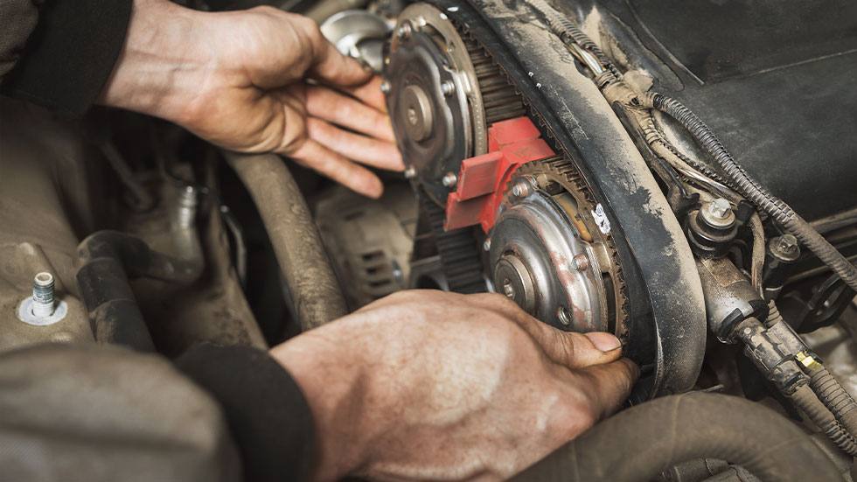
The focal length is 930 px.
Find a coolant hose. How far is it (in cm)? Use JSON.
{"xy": [292, 237], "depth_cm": 86.8}
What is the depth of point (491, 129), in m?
0.761
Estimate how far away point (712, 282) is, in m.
0.656
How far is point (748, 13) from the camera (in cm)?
75.6
